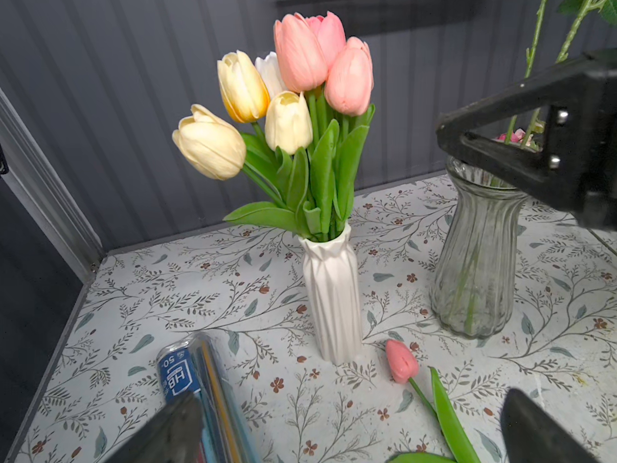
Tell me which is farther from the gripper's fingertips, the pink tulip at (x=349, y=85) or the white vase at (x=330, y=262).
the white vase

How do I get the coral-pink tulip at (x=404, y=367) to the location of the white vase at (x=330, y=262)? Answer in camera directions: left/right, up/down, forward/back. Report lengths in metres.
left: 0.080 m, up: 0.115 m and back: 0.051 m

